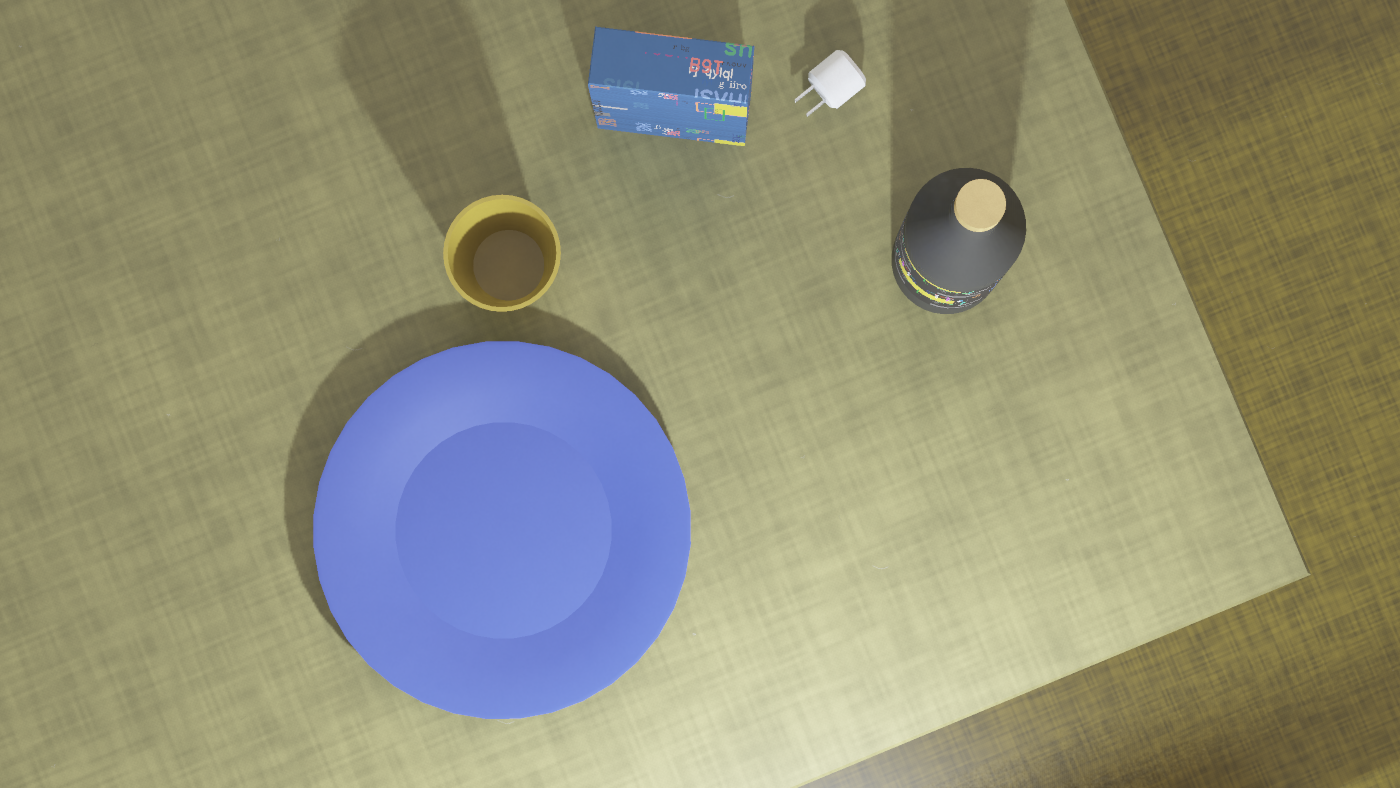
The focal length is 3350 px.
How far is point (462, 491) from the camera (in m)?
2.30
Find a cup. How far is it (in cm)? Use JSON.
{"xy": [502, 253], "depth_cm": 231.4}
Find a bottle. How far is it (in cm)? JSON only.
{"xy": [958, 240], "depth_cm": 208.1}
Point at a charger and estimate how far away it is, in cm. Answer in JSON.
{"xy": [835, 80], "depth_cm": 229.8}
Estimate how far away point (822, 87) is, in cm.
229.9
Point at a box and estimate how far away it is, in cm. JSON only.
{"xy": [671, 85], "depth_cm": 213.6}
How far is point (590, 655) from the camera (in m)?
2.28
